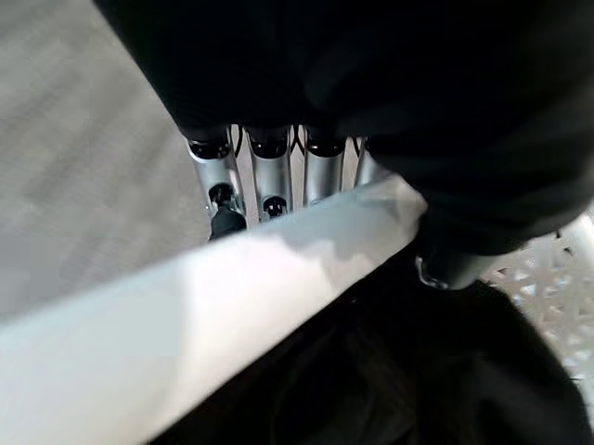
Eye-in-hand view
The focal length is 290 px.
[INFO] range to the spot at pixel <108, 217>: 69.7 centimeters
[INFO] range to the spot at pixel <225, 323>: 6.6 centimeters
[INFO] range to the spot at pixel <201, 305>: 6.4 centimeters
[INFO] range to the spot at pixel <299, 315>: 7.9 centimeters
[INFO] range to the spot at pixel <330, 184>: 13.1 centimeters
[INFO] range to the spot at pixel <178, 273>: 6.5 centimeters
